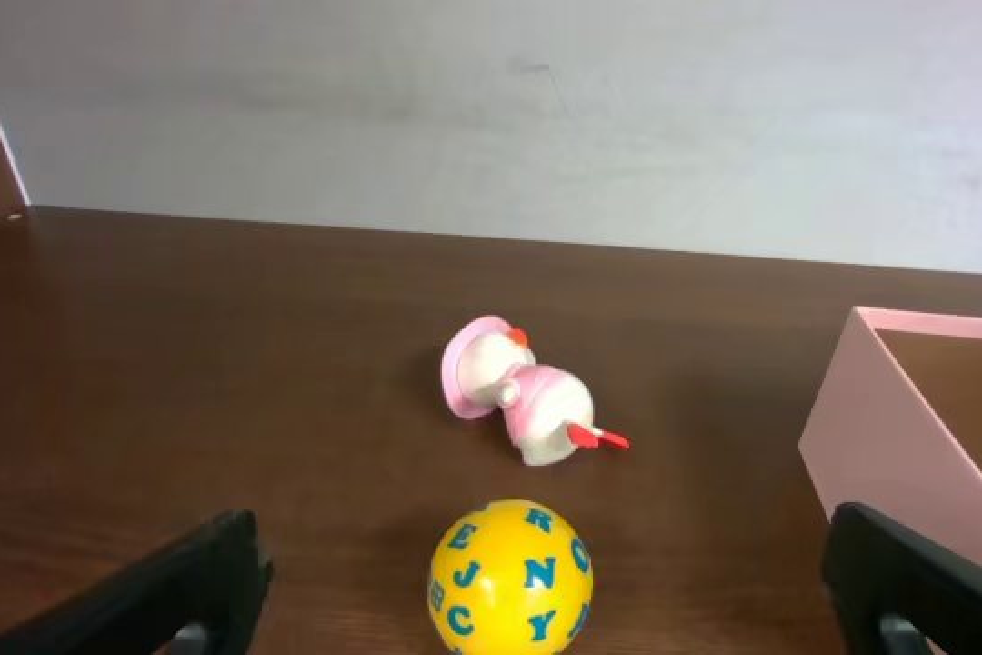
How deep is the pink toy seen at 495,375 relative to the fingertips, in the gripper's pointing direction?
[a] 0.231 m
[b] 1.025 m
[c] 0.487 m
[a]
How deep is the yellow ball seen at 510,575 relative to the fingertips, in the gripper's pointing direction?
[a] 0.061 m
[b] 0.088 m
[b]
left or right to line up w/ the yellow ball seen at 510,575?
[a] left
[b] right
[a]
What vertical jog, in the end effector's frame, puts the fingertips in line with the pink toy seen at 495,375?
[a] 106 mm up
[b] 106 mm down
[b]
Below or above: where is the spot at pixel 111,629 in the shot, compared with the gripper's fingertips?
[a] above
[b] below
[b]
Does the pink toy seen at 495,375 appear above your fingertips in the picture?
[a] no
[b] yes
[b]
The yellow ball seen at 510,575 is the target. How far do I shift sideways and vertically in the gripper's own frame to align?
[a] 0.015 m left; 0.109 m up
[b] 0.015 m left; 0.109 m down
[b]
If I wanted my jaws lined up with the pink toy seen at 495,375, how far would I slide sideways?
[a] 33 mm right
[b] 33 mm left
[b]
